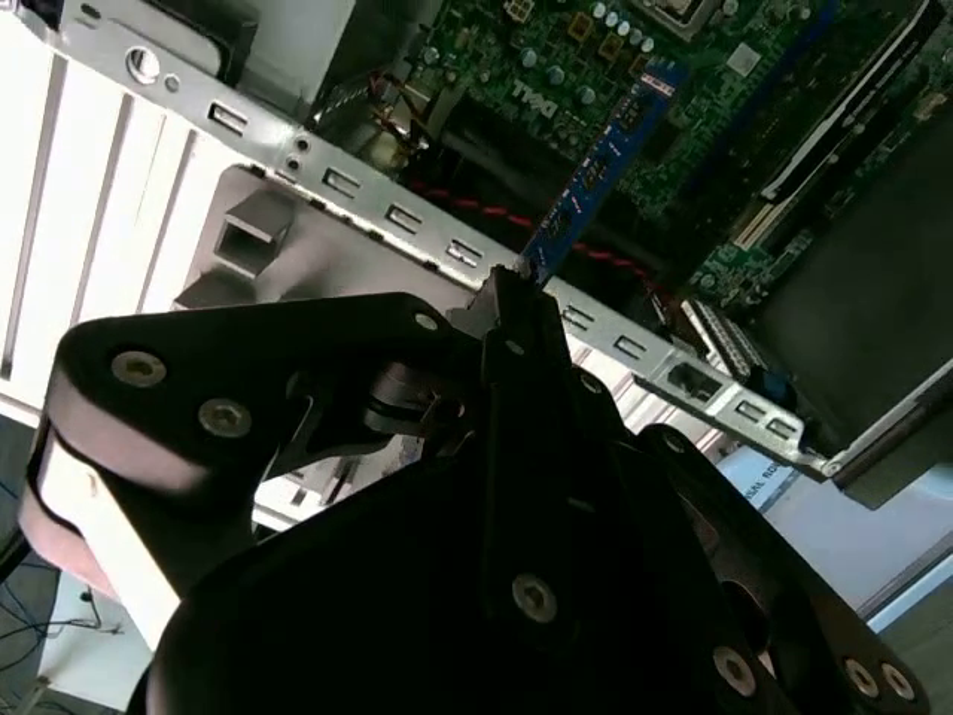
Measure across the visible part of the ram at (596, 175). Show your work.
Real span ≈ 6.2 cm
Edge pixels: (533, 269), (672, 63)
Span in the image = √((672 - 533)² + (269 - 63)²) = 249 px
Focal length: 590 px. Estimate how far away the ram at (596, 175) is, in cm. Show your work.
Depth = focal length · real span / span in the image = 590 · 6.2 / 249 = 14.7 cm
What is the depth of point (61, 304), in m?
0.407
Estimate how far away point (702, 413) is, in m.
0.226
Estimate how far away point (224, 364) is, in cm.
8.3
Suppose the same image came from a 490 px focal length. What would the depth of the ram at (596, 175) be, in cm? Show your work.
Depth = focal length · real span / span in the image = 490 · 6.2 / 249 = 12.2 cm
